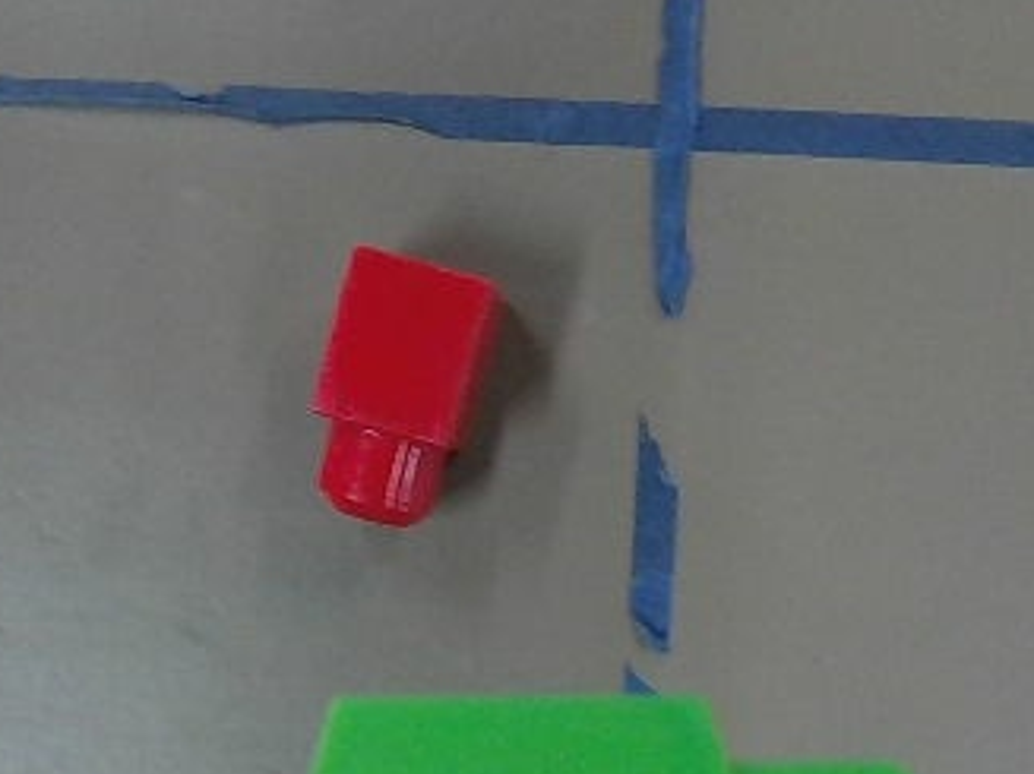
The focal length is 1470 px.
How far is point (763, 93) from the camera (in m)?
0.332
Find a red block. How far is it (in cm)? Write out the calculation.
Position in the image: (415, 320)
Endpoints: (363, 515), (429, 268)
Apparent span = sqrt((429 - 363)^2 + (515 - 268)^2) = 256 px
Actual span: about 5.5 cm
Distance from the camera = focal length * actual span / apparent span = 1470 * 5.5 / 256 = 31.6 cm
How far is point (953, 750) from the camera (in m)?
0.340
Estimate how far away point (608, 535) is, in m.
0.343
